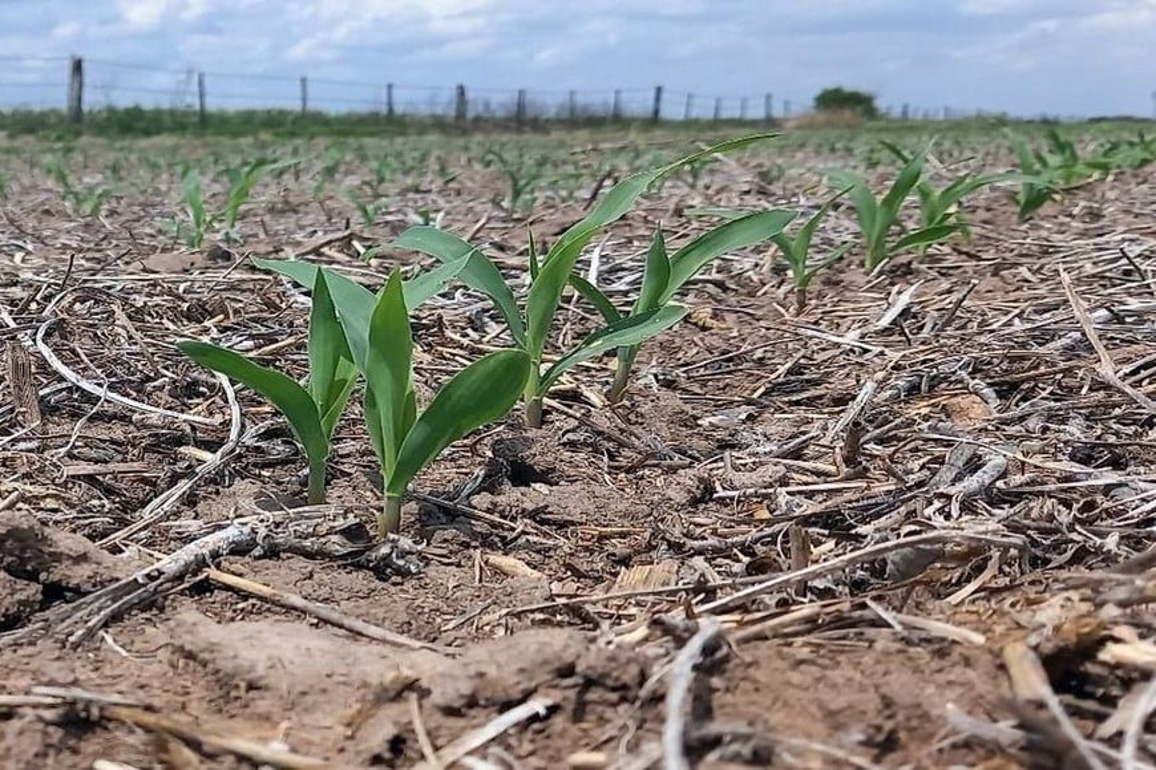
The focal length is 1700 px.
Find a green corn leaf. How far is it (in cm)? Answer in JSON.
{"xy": [587, 230], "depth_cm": 76.7}
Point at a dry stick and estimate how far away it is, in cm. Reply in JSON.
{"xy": [780, 578], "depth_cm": 59.2}
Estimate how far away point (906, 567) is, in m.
0.623
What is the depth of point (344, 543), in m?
0.671
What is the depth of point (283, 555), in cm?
66.2
